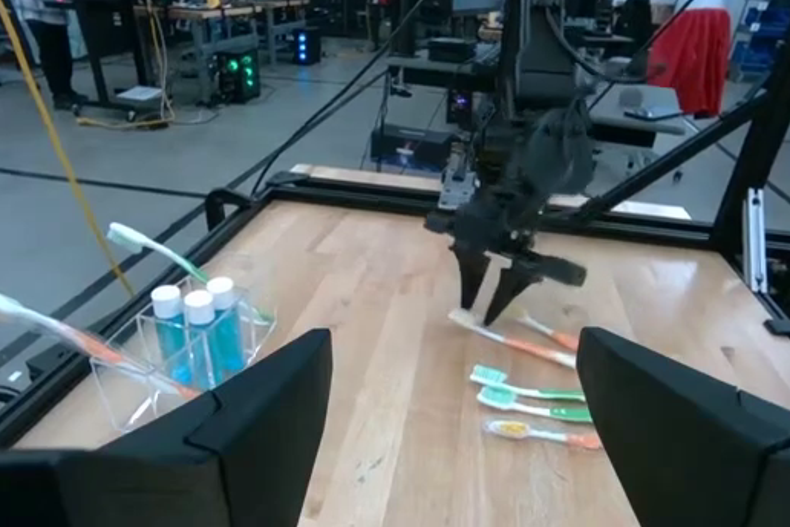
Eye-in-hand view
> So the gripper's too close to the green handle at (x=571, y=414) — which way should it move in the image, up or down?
up
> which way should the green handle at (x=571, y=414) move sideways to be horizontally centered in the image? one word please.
left
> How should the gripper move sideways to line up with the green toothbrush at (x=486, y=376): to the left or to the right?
right
